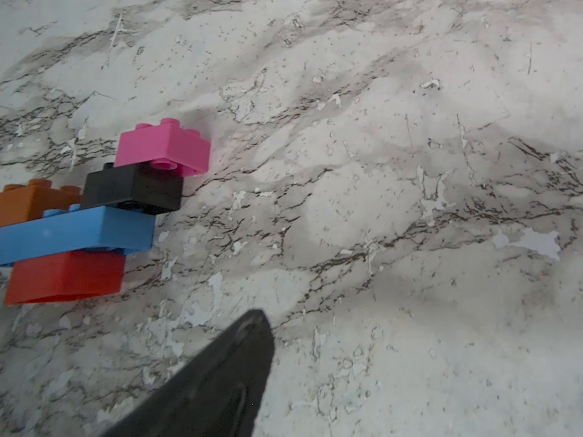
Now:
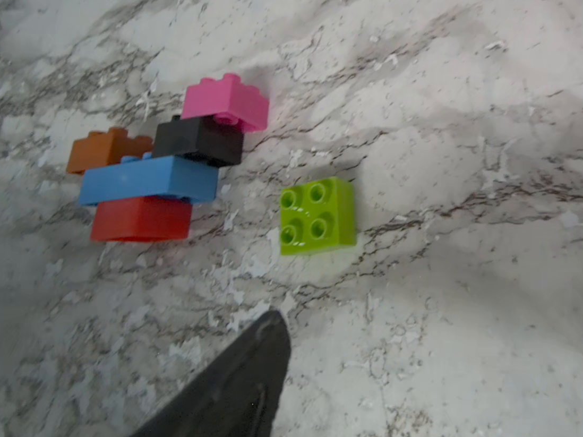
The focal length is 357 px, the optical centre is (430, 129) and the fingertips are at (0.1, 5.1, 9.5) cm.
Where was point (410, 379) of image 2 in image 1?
[358, 411]
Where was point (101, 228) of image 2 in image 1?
[17, 289]
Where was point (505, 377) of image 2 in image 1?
[448, 396]
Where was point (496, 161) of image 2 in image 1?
[434, 191]
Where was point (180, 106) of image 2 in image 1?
[113, 153]
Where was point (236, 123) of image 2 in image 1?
[175, 168]
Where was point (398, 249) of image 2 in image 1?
[344, 283]
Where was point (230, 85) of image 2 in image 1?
[169, 131]
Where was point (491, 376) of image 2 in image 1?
[436, 397]
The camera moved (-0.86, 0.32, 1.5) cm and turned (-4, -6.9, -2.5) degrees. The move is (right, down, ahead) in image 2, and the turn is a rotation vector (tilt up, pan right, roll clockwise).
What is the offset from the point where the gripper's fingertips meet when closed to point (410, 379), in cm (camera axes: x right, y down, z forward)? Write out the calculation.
Match in image 1: (358, 411)
Lens distortion: small, but non-square pixels can throw off triangulation
Depth by eye ≈ 16.2 cm
Right of the camera ≈ -0.9 cm
Down from the camera ≈ 10.6 cm
Offset = (right, down, depth) − fingertips = (-0.9, 10.6, 16.2) − (0.1, 5.1, 9.5) = (-1.0, 5.5, 6.7) cm
Would closing now pinch that exact spot? no
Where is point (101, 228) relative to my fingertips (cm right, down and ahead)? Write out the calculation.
Match in image 1: (17, 289)
Lens distortion: small
Without the rotation = (17, 289) rotated by (4, 6.9, 2.5) degrees = (109, 229)
Shift in x = 109 − 101 = 8 px, too small to triangulate
Depth by eye ≈ 19.0 cm
Right of the camera ≈ -17.6 cm
Down from the camera ≈ 4.9 cm
Offset = (right, down, depth) − fingertips = (-17.6, 4.9, 19.0) − (0.1, 5.1, 9.5) = (-17.7, -0.2, 9.5) cm
Would closing now pinch that exact spot? no
